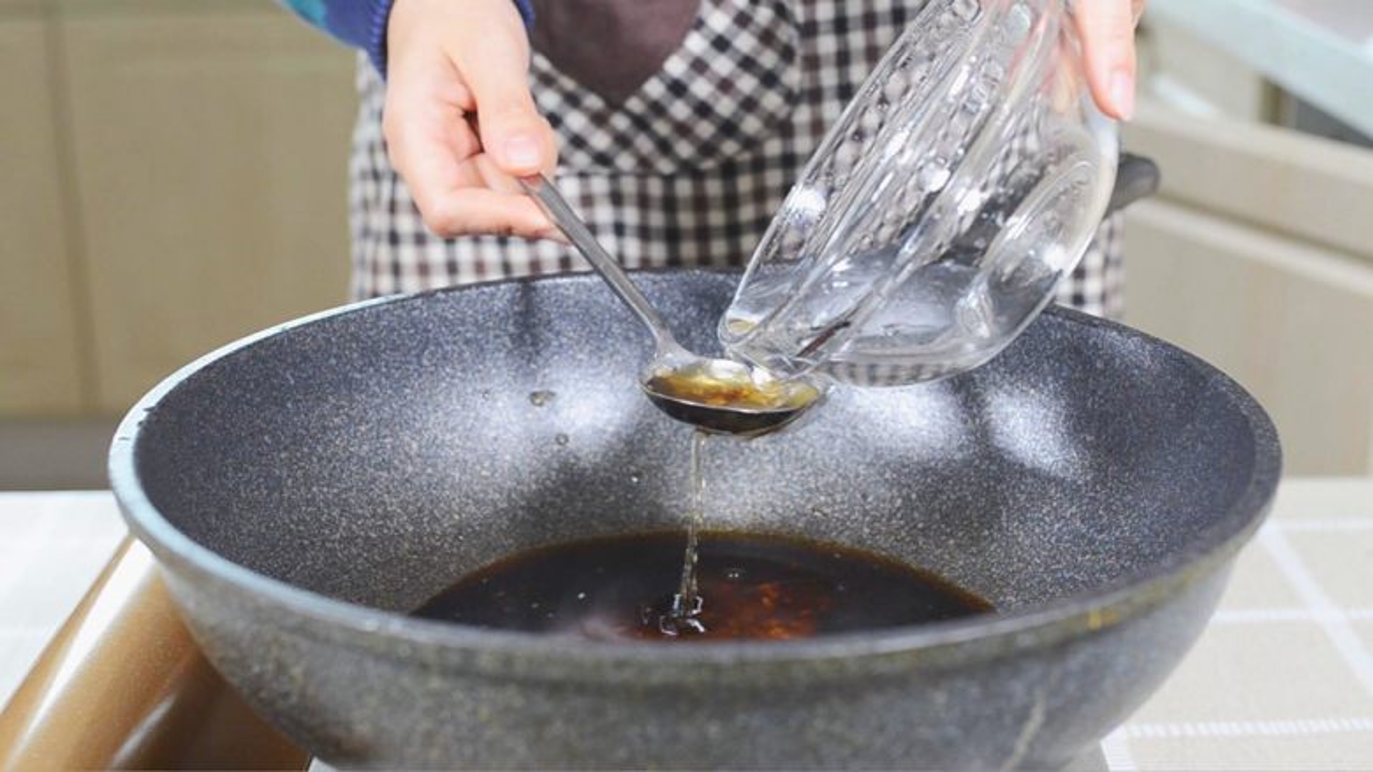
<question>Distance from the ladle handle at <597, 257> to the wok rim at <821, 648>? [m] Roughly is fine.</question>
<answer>Just about 0.28m.</answer>
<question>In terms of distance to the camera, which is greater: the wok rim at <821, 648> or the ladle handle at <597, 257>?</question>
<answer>The ladle handle, it's more distant.</answer>
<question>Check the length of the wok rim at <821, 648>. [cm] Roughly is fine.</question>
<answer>Looks like 26cm.</answer>
